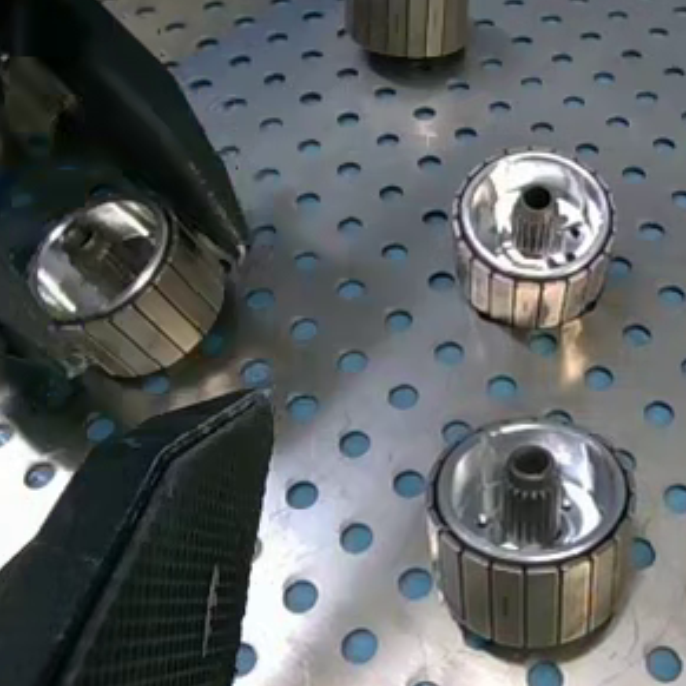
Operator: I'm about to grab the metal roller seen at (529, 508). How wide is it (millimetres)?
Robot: 32
